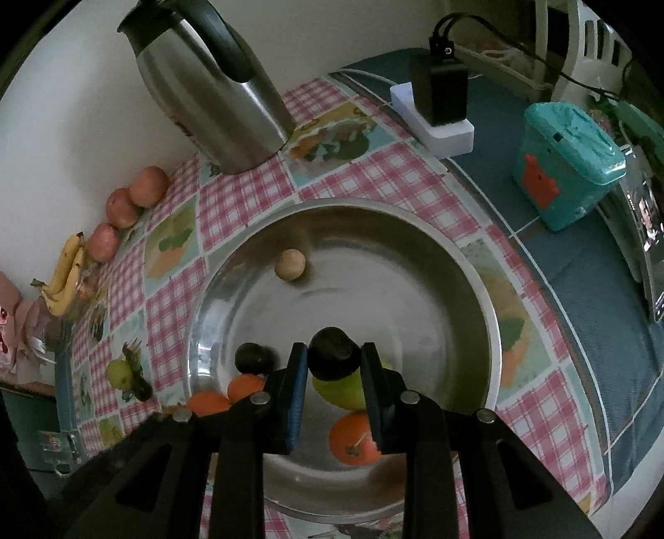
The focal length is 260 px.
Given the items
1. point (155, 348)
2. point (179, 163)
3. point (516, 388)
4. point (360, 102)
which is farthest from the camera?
point (179, 163)

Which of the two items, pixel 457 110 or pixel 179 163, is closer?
pixel 457 110

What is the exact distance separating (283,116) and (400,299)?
256 mm

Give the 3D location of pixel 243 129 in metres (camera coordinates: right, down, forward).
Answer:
(-0.097, -0.174, 0.233)

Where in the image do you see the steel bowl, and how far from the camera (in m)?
(457, 265), 0.140 m

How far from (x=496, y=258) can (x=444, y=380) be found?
98 millimetres

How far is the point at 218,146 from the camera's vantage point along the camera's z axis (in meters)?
0.243

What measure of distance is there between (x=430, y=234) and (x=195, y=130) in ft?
0.867

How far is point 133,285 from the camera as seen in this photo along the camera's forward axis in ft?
0.952

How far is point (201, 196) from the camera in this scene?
29.6cm

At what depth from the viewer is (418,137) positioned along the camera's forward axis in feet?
0.704

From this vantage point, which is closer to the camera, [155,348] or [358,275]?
[358,275]

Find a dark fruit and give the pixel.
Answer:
[334,359]

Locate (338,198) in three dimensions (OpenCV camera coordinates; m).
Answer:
(0.006, -0.064, 0.181)

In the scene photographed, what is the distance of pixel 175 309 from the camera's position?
24.6 cm

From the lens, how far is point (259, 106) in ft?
0.733

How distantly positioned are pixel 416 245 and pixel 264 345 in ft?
0.457

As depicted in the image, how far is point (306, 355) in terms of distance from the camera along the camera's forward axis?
11.8 centimetres

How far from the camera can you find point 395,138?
0.225m
